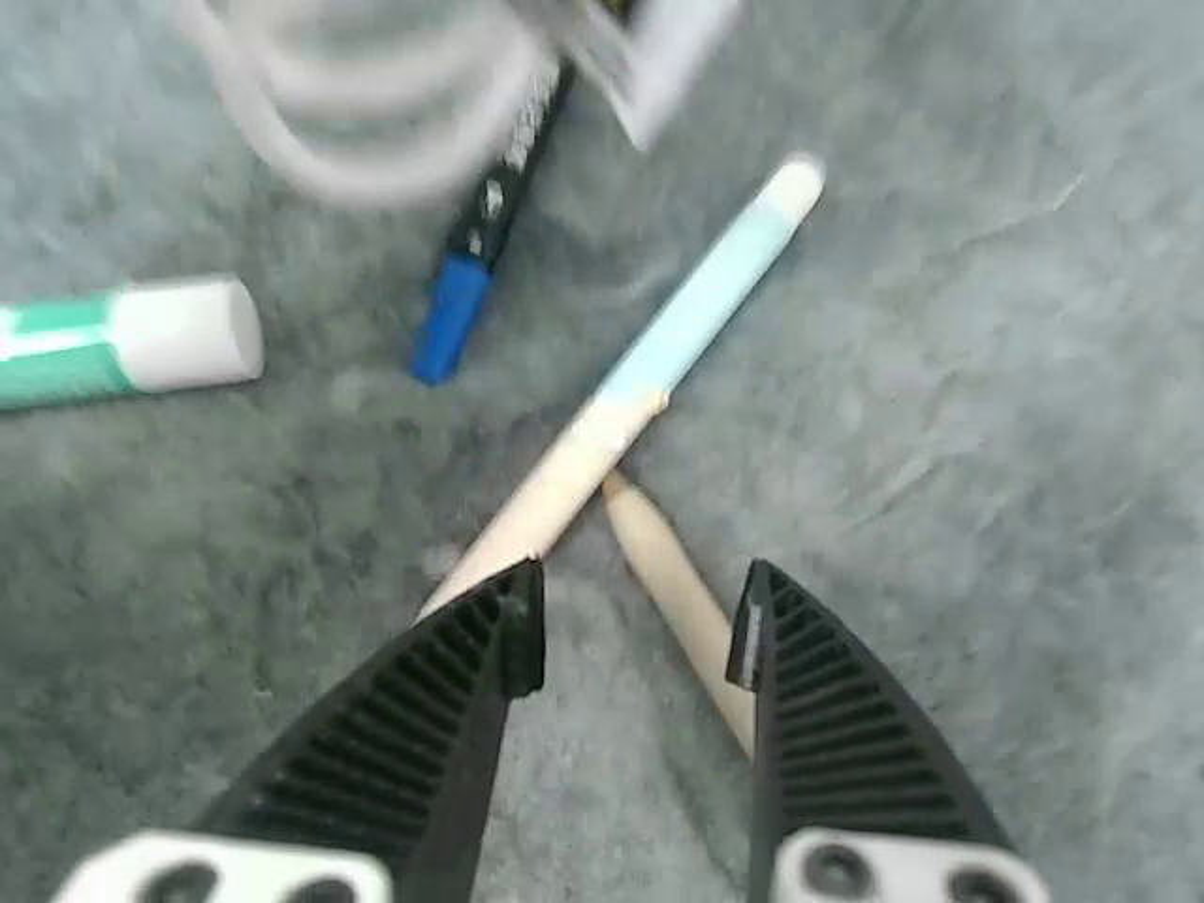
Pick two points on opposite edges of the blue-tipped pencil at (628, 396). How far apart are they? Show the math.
Physical span ≈ 1.3 cm
Opposite edges: (606, 379), (653, 416)
Span in pixels = √((653 − 606)² + (416 − 379)²) = 60 px
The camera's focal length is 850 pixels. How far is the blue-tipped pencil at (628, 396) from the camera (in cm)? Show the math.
Distance = focal length × physical span / span in pixels = 850 × 1.3 / 60 = 18.4 cm
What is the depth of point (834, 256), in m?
0.192
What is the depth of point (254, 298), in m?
0.181
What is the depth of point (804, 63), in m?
0.197
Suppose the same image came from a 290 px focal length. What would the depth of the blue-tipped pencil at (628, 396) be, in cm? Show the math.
Distance = focal length × physical span / span in pixels = 290 × 1.3 / 60 = 6.3 cm
